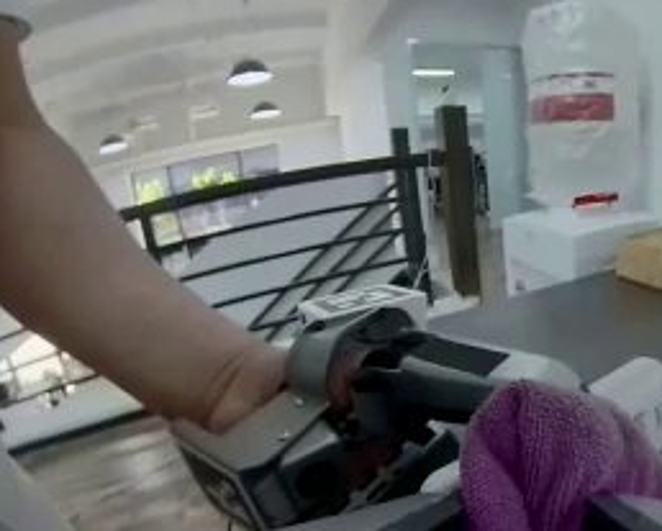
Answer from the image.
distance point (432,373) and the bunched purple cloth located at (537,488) 0.080 m
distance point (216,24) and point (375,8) 3.038 m
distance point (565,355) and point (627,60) 0.655 m
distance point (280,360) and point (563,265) 0.650 m
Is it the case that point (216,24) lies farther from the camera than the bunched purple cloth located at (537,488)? yes
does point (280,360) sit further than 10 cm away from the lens yes
